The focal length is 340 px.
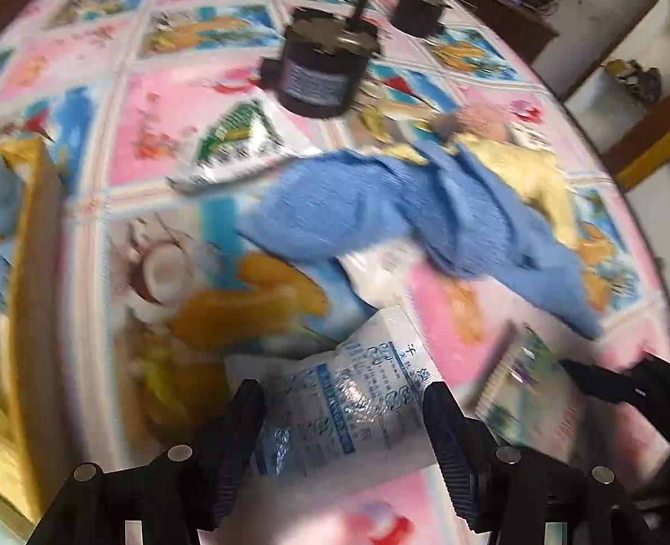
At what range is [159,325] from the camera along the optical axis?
135mm

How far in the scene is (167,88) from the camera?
0.199 m

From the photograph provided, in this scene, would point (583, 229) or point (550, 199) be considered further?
point (583, 229)

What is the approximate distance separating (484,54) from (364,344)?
0.434m

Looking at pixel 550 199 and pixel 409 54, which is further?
pixel 409 54

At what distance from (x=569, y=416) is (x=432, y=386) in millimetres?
123

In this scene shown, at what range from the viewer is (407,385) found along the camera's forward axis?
115mm

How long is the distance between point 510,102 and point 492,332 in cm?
29.1

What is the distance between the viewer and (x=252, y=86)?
21.6 centimetres

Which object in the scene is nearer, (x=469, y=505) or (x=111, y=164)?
(x=469, y=505)

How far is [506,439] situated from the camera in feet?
0.453

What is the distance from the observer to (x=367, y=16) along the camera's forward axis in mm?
334

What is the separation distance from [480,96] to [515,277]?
0.224 metres

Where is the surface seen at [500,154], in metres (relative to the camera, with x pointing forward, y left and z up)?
(0.195, -0.106, 0.079)

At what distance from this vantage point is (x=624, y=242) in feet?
0.868

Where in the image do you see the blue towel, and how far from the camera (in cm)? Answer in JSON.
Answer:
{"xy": [419, 217], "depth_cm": 15.9}

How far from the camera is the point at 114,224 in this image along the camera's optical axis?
0.488 ft

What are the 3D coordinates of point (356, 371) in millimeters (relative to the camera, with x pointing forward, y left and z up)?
(118, -8, -35)
